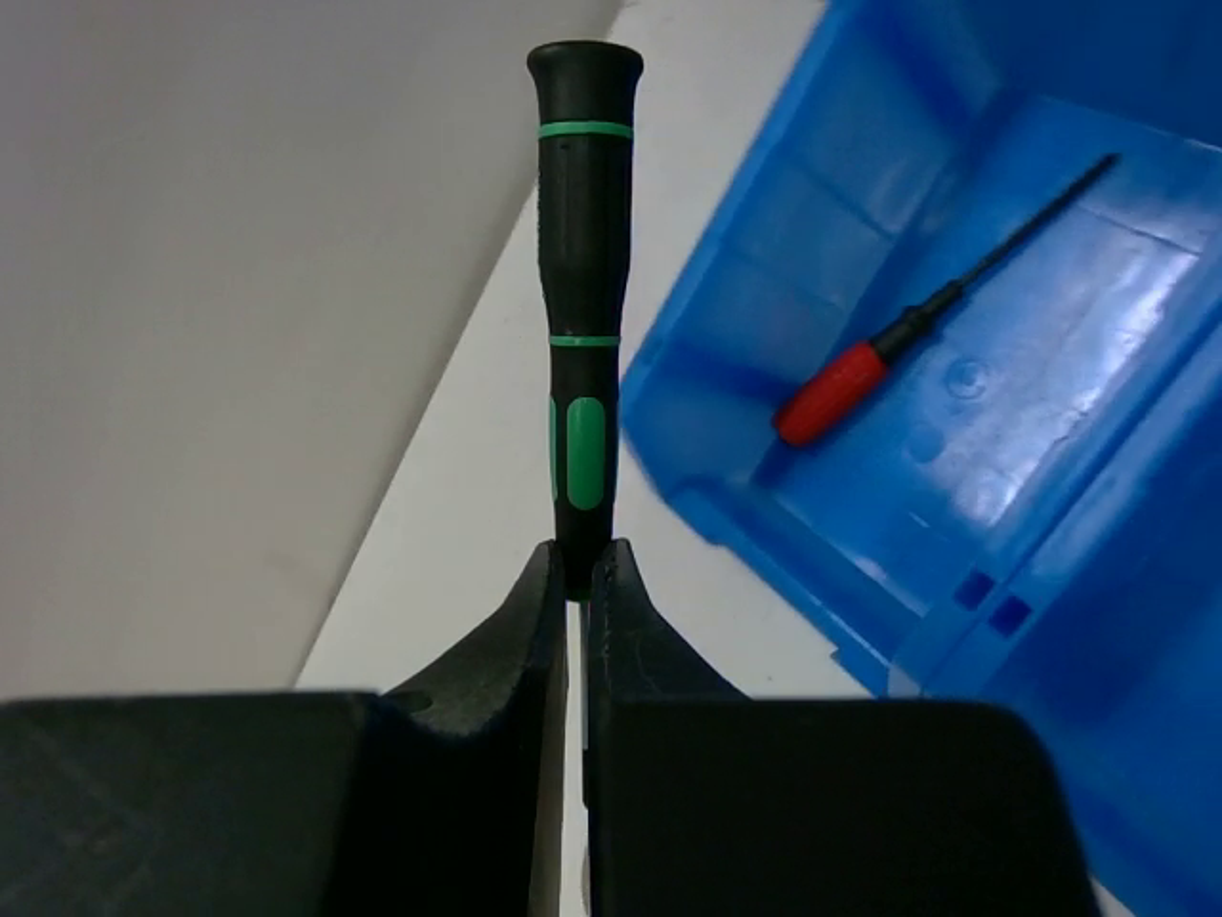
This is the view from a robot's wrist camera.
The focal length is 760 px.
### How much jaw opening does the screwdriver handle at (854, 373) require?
2.2 centimeters

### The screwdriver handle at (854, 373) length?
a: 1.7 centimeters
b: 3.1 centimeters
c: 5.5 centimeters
c

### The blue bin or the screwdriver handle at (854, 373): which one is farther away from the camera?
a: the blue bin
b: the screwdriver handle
b

